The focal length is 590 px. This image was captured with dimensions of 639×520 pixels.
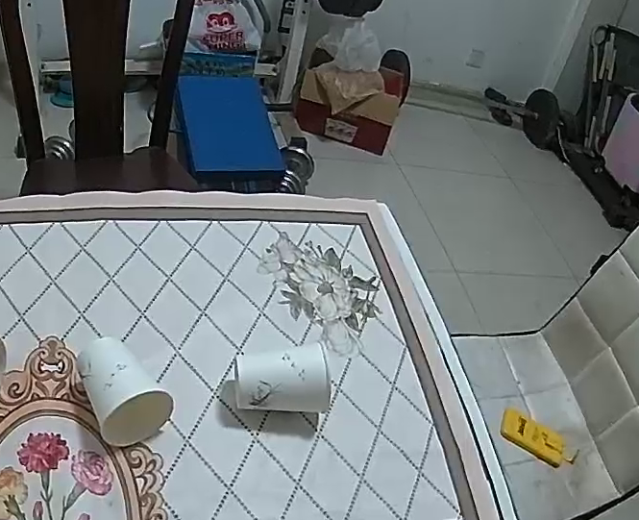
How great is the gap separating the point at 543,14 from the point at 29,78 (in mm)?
2544

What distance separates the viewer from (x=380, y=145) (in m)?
2.42

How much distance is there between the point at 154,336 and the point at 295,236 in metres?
0.26

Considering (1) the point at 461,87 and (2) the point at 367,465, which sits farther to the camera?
(1) the point at 461,87

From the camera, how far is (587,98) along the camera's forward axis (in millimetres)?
2916

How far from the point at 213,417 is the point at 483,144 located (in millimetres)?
2521

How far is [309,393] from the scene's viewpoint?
0.57 m

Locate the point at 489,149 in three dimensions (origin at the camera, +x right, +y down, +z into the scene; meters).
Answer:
(0.840, -0.547, 2.786)

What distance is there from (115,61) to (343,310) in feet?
2.81

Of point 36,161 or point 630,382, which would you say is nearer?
point 630,382

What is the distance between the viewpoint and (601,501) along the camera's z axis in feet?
3.26

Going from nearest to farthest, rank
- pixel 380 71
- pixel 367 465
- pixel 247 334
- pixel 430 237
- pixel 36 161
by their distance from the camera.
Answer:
1. pixel 367 465
2. pixel 247 334
3. pixel 36 161
4. pixel 430 237
5. pixel 380 71

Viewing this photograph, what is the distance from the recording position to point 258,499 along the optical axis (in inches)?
20.63

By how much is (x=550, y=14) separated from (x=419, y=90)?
2.785ft

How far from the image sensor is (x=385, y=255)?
825 mm

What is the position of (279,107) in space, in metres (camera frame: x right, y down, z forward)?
(-0.146, -0.633, 2.409)

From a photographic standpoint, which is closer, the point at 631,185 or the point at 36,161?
the point at 36,161

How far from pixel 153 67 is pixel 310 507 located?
81.60 inches

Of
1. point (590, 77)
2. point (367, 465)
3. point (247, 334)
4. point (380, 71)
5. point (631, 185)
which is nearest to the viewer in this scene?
point (367, 465)

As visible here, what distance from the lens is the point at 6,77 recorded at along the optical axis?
2193 millimetres

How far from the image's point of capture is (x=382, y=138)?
94.41 inches

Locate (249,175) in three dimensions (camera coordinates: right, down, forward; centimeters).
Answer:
(-20.7, -25.9, 179.7)

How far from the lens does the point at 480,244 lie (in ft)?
7.18
